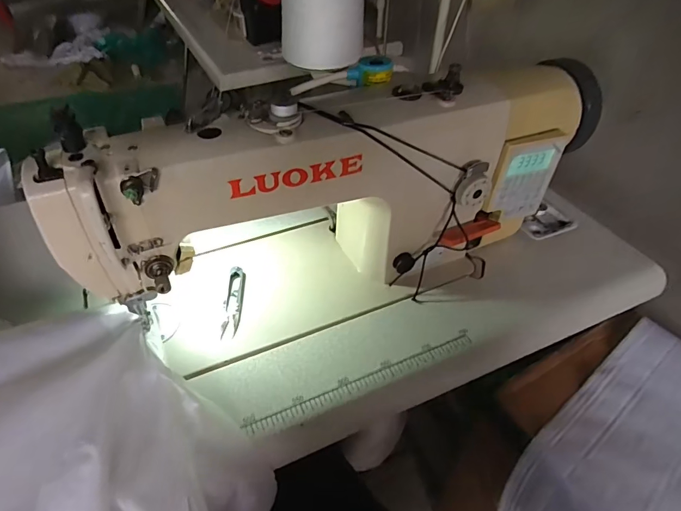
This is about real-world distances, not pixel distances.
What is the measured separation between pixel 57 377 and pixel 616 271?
2.161 feet

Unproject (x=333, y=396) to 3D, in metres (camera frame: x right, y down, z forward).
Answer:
(-0.008, 0.143, 0.432)

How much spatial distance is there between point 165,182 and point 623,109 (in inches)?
33.87

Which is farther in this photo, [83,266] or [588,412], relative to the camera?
[588,412]

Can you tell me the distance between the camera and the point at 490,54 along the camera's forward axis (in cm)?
101.8

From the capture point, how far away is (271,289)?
1.752 ft

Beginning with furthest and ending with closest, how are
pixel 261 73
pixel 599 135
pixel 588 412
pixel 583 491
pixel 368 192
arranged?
pixel 261 73, pixel 599 135, pixel 588 412, pixel 583 491, pixel 368 192

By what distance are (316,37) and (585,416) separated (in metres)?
0.79

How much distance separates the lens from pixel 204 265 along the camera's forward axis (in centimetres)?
54.6

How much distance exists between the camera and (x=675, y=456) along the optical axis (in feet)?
2.00

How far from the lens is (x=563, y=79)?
51.0cm

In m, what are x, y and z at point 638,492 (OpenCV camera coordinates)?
(0.380, 0.304, 0.574)

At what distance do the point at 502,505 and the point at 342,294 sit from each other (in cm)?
48.0

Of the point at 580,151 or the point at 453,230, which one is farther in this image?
the point at 580,151

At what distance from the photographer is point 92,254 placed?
34.8 centimetres

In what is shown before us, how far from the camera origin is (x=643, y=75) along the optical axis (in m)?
0.81

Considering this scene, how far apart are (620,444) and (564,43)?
2.476ft

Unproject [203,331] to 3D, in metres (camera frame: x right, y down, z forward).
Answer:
(-0.159, 0.087, 0.482)

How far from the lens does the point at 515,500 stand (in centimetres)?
67.6

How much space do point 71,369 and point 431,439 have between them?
87.6cm

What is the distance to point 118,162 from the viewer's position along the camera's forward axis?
328mm

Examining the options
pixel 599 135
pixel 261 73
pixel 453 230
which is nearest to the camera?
pixel 453 230

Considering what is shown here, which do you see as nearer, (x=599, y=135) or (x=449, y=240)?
(x=449, y=240)
